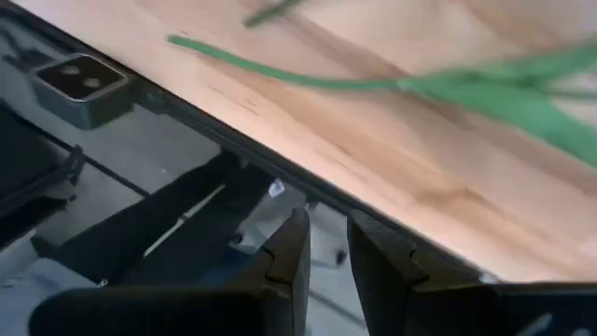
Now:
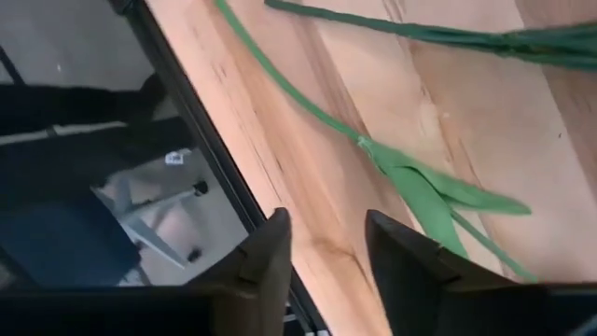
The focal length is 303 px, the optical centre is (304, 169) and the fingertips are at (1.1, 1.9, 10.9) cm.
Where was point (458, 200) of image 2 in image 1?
[547, 74]
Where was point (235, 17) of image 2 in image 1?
[233, 55]
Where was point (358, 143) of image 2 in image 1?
[401, 88]
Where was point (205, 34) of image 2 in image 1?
[222, 84]
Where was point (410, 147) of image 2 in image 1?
[457, 56]
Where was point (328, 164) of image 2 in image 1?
[387, 124]
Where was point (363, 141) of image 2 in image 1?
[404, 84]
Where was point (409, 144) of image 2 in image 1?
[454, 55]
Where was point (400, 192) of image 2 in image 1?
[472, 108]
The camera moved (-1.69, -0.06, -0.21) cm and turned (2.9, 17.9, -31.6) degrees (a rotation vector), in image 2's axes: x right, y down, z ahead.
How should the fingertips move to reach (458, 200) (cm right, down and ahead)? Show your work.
In image 1: (547, 74)
Lens distortion: small
Corrected for the turn = (547, 74) rotated by (-2.9, -17.9, 31.6) degrees = (429, 198)
Parallax in x = 429 - 458 = -29 px
Pixels from centre = 429 - 304 = 125 px
Depth = (focal length * move right - pixels from centre * move ahead) / parallax = (303 * (-1.69) - 125 * (-0.21)) / (-29) = (-512.07 - (-26.25)) / (-29) = -485.82 / (-29) = 16.8 cm
Right of the camera = (x - centre x) * depth / focal length = (458 - 304) * 16.8 / 303 = 8.5 cm
Down from the camera = (y - centre y) * depth / focal length = (200 - 169) * 16.8 / 303 = 1.7 cm
From the fingertips = (right, down, depth) - fingertips = (8.5, 1.7, 16.8) - (1.1, 1.9, 10.9) = (7.4, -0.2, 5.9) cm
Between the fingers? no
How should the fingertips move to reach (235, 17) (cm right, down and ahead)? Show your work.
In image 1: (233, 55)
Lens distortion: small
Corrected for the turn = (233, 55) rotated by (-2.9, -17.9, 31.6) degrees = (206, 14)
Parallax in x = 206 - 235 = -29 px
Pixels from centre = 206 - 304 = -98 px
Depth = (focal length * move right - pixels from centre * move ahead) / parallax = (303 * (-1.69) - (-98) * (-0.21)) / (-29) = (-512.07 - 20.58) / (-29) = -532.65 / (-29) = 18.4 cm
Right of the camera = (x - centre x) * depth / focal length = (235 - 304) * 18.4 / 303 = -4.2 cm
Down from the camera = (y - centre y) * depth / focal length = (17 - 169) * 18.4 / 303 = -9.2 cm
From the fingertips = (right, down, depth) - fingertips = (-4.2, -9.2, 18.4) - (1.1, 1.9, 10.9) = (-5.3, -11.1, 7.5) cm
Between the fingers? no
